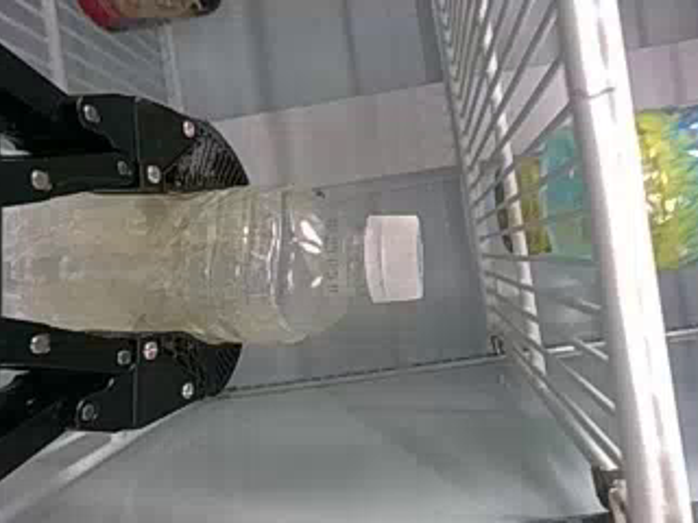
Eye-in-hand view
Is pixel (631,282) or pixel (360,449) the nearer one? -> Pixel (631,282)
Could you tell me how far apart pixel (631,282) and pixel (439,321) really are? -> 36.8 cm
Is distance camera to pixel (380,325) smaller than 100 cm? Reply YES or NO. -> YES
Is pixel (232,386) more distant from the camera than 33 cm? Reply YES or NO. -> YES
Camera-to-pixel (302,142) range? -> 48.1 cm
